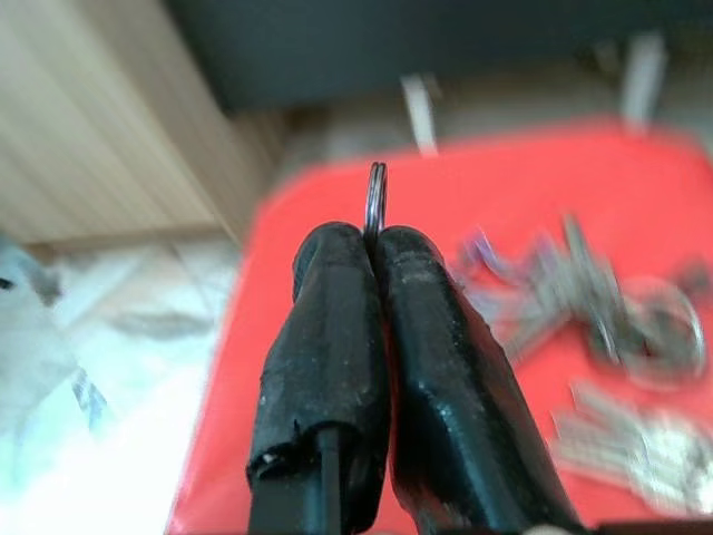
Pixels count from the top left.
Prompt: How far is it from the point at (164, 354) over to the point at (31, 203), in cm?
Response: 42.7

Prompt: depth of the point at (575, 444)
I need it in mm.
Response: 152

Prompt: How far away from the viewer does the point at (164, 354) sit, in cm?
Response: 82.1

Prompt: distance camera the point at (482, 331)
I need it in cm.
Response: 6.3

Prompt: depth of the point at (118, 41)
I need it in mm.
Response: 639

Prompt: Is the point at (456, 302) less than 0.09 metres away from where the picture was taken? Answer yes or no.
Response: yes

